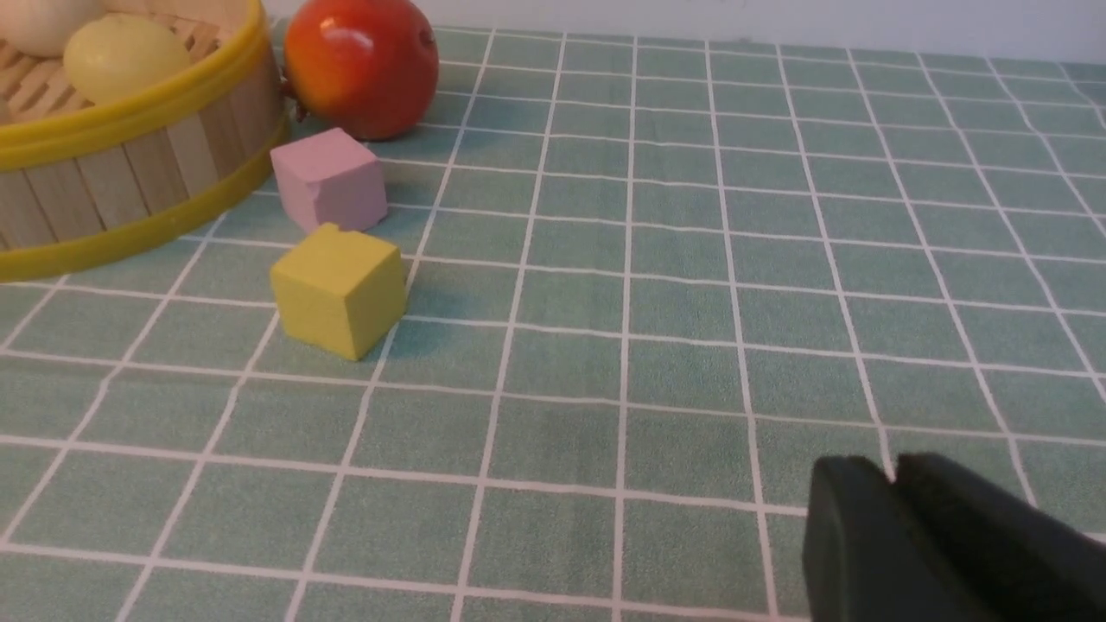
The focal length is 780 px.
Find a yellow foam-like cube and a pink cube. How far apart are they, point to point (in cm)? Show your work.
Yellow foam-like cube: at (340, 292), depth ≈ 28.7 cm
Pink cube: at (328, 169), depth ≈ 34.5 cm
Offset across the image ≈ 6.1 cm
Depth offset = 34.5 - 28.7 = 5.8 cm
Distance = sqrt(offset across the image^2 + depth offset^2) = sqrt(6.1^2 + 5.8^2) = 8.4 cm
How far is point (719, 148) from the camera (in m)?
0.443
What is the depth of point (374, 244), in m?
0.309
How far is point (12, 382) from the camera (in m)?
0.294
